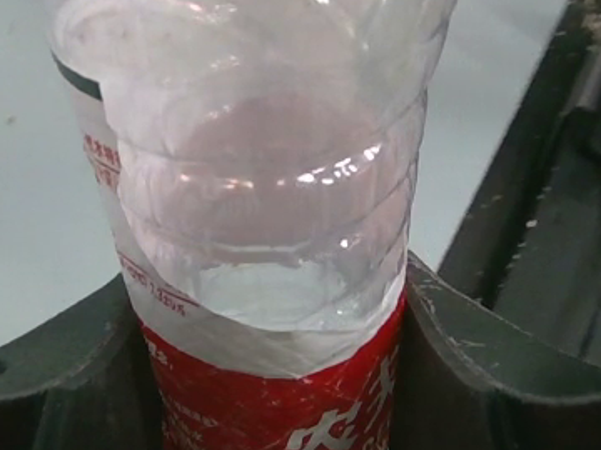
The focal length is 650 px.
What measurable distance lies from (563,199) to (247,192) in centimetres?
37.9

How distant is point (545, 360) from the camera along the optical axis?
0.080 m

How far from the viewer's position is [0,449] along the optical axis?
0.051 meters

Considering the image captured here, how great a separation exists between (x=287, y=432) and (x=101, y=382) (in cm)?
3.1

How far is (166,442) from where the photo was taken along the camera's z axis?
0.372ft

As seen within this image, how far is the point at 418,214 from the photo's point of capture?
392 millimetres

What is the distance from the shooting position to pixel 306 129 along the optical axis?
71mm

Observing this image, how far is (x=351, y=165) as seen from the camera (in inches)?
2.93

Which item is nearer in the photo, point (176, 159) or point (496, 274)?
point (176, 159)

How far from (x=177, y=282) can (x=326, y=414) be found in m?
0.032

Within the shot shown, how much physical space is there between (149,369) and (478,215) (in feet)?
1.083

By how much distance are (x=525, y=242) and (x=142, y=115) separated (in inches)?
14.24

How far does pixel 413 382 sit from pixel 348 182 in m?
0.041

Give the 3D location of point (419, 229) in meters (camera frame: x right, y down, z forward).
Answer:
(0.070, 0.002, 0.389)

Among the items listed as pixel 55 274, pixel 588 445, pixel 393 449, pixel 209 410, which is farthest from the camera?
pixel 55 274

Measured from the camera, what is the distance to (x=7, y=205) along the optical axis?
1.118ft

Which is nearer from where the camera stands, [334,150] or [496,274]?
[334,150]

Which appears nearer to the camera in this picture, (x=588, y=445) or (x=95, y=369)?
(x=588, y=445)

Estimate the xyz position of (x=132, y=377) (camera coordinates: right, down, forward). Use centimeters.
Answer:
(-2.3, 2.1, 9.2)

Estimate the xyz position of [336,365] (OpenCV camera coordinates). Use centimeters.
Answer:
(0.5, 1.9, 9.0)

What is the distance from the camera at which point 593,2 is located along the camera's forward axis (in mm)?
483

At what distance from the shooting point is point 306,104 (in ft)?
0.232

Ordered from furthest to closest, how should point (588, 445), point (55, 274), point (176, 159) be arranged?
1. point (55, 274)
2. point (176, 159)
3. point (588, 445)
